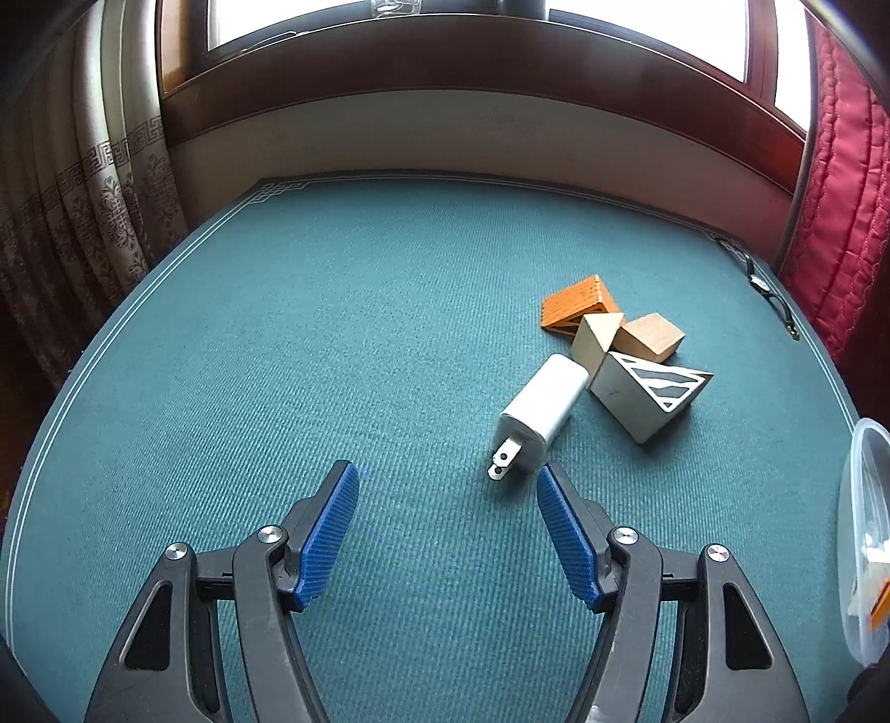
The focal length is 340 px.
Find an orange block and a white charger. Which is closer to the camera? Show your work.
Orange block: pixel (563, 310), depth ≈ 19.0 cm
White charger: pixel (533, 420), depth ≈ 12.2 cm
Depths: 12.2 < 19.0
Answer: white charger
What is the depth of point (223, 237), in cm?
29.0
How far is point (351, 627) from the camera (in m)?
0.096
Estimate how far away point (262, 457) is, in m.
0.139
